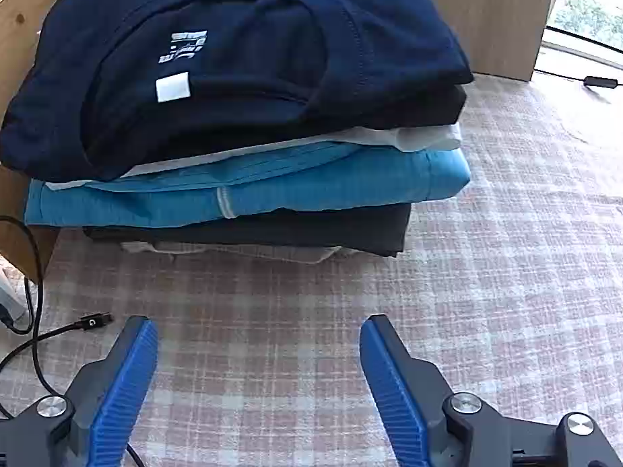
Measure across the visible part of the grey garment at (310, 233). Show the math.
True size ≈ 17.9 cm
Edge pixels: (145, 242), (406, 229)
Apparent size = √((406 - 145)² + (242 - 229)²) = 261 px
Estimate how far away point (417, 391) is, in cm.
7.8
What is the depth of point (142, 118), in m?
0.20
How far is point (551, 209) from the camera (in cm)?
34.8
